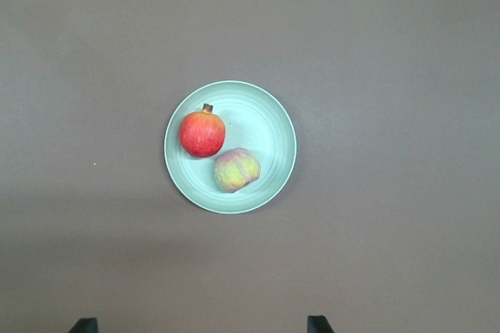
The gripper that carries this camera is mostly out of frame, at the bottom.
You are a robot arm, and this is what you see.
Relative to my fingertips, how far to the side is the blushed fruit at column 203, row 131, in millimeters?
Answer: About 22 millimeters left, I think.
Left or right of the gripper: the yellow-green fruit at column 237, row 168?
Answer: Pretty sure it's right.
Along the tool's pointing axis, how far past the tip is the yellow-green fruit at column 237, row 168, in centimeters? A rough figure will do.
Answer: 40 centimeters ahead.
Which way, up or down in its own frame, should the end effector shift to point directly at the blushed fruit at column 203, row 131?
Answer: To aim directly at the blushed fruit at column 203, row 131, the end effector must shift, in its own frame, up.
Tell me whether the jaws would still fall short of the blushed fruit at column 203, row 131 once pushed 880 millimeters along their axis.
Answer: no
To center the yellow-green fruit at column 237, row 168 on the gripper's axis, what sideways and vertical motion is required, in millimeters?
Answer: Move the gripper 32 millimeters right and 55 millimeters up.
